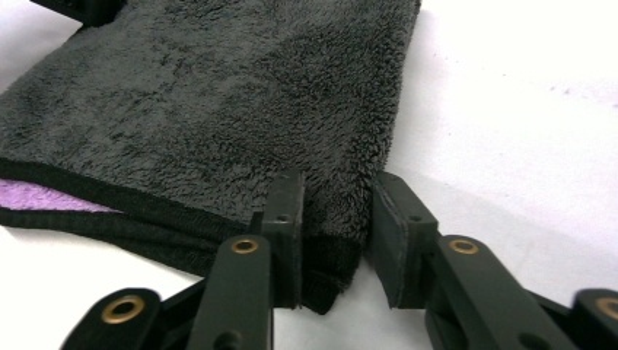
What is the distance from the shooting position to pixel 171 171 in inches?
4.61

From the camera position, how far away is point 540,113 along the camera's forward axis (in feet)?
0.395

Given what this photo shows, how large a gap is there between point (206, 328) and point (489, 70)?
5.65 inches

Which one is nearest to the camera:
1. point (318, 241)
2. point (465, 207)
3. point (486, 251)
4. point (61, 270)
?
point (486, 251)

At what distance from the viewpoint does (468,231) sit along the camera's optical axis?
0.348 ft

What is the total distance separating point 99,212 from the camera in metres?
0.118

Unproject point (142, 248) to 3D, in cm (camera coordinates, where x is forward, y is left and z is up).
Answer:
(10.7, 5.7, -2.5)

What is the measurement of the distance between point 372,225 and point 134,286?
8.1 centimetres

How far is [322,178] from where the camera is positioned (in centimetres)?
9.7

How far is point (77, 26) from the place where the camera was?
232 millimetres

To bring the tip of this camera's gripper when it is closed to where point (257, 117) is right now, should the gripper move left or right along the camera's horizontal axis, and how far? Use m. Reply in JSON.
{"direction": "left", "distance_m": 0.028}

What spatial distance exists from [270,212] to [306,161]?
0.030 meters

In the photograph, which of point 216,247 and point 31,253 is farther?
point 31,253

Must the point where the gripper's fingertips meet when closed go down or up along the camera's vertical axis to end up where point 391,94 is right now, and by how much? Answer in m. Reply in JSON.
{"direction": "up", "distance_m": 0.033}

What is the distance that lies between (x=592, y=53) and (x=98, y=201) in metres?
0.202

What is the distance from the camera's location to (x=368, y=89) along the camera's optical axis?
0.358 ft

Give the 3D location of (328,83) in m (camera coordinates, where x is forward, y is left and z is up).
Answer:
(0.121, -0.008, 0.035)

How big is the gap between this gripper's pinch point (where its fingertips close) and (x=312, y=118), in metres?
0.027

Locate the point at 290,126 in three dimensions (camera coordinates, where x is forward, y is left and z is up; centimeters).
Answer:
(11.4, 0.6, 1.7)

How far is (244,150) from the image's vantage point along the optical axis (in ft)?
0.370

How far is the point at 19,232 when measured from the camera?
14.8 centimetres

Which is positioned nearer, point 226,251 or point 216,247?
point 226,251

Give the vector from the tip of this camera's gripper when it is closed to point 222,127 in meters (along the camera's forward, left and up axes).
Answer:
(0.010, 0.042, 0.025)

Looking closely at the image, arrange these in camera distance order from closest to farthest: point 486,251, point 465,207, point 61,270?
point 486,251 → point 465,207 → point 61,270

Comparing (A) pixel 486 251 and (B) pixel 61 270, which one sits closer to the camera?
(A) pixel 486 251

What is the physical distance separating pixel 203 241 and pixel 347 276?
4.5 centimetres

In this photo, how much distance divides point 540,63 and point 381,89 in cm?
7.8
